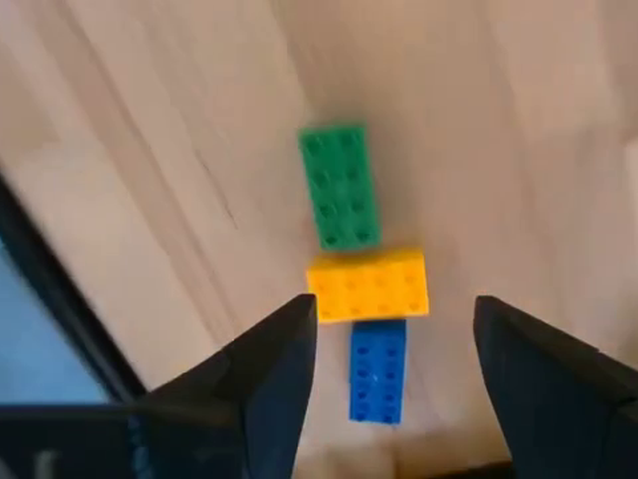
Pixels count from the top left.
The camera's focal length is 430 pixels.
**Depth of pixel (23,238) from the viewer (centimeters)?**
Its depth is about 25.3 cm.

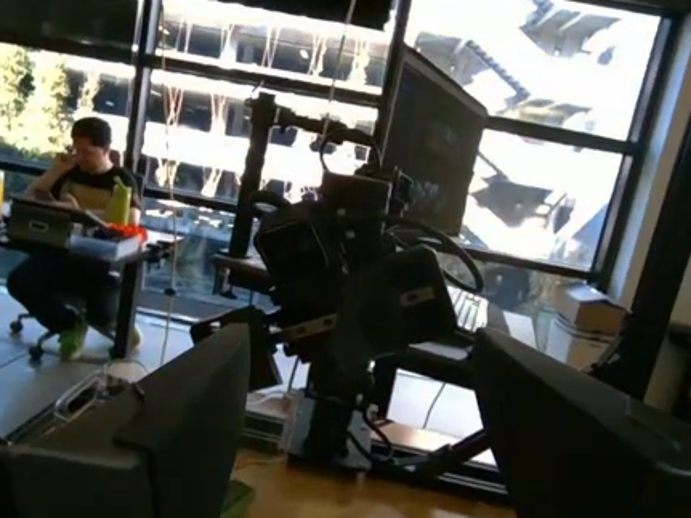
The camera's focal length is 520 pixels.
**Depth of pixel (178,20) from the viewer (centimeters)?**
Its depth is about 325.9 cm.

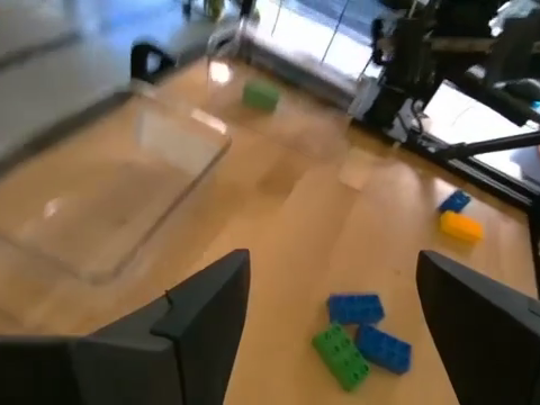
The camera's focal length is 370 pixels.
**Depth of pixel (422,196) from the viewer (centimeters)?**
Its depth is about 64.0 cm.

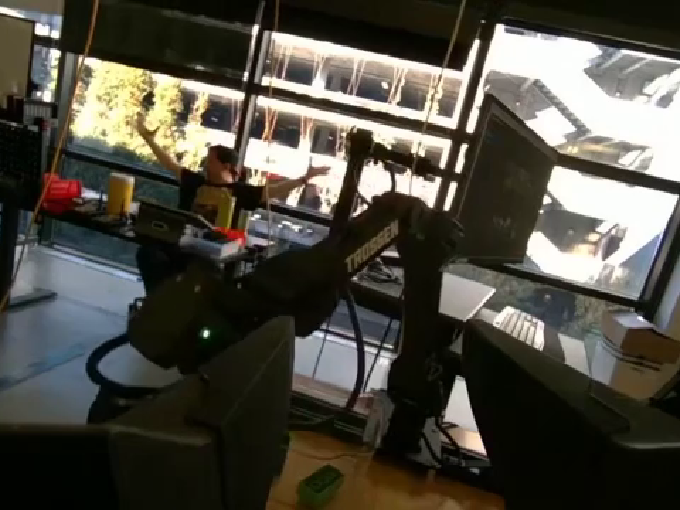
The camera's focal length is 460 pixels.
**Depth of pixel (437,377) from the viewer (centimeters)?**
Its depth is about 72.0 cm.

